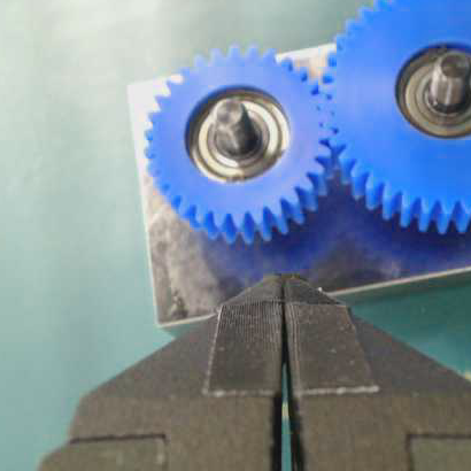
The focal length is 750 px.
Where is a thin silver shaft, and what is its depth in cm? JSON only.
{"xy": [237, 137], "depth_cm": 23.2}
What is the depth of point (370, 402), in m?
0.09
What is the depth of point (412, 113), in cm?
23.7
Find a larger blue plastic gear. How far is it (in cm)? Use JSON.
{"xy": [423, 177], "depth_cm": 23.0}
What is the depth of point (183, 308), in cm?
27.1
